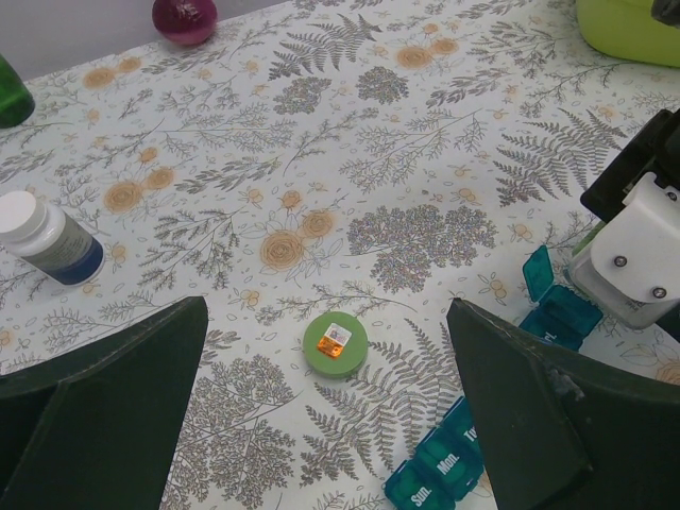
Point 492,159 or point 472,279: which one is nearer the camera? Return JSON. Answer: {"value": "point 472,279"}
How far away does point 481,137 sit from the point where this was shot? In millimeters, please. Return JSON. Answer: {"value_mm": 419}
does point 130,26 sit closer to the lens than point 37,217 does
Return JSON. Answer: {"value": false}
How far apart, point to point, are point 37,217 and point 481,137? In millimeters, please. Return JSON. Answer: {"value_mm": 400}
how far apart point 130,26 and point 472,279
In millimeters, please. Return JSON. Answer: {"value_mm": 524}
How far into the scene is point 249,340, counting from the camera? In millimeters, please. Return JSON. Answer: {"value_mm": 339}
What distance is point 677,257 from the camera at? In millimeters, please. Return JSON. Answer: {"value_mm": 174}
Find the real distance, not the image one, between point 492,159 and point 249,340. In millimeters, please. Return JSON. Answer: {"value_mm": 285}
